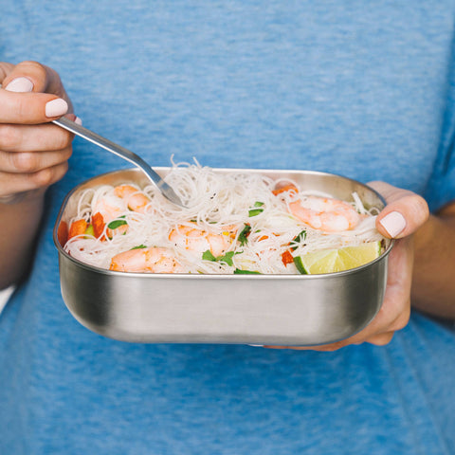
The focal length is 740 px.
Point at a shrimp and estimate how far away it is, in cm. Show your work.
Location: (146, 261)
Edges: (111, 261), (179, 263)
Size in pixels = √((179 − 111)² + (263 − 261)²) = 68 px
True size ≈ 3.6 cm
Distance from the camera = focal length × true size ÷ size in pixels = 740 × 3.6 ÷ 68 = 39.2 cm
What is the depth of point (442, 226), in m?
0.536
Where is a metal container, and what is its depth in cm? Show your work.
Location: (225, 293)
Edges: (63, 293), (384, 284)
Size in pixels = √((384 − 63)² + (293 − 284)²) = 321 px
True size ≈ 15.8 cm
Distance from the camera = focal length × true size ÷ size in pixels = 740 × 15.8 ÷ 321 = 36.4 cm
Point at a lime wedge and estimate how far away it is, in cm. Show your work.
Location: (337, 259)
Edges: (296, 266), (380, 250)
Size in pixels = √((380 − 296)² + (266 − 250)²) = 86 px
True size ≈ 4.5 cm
Distance from the camera = focal length × true size ÷ size in pixels = 740 × 4.5 ÷ 86 = 38.7 cm
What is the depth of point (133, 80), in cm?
51.7
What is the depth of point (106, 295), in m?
0.364
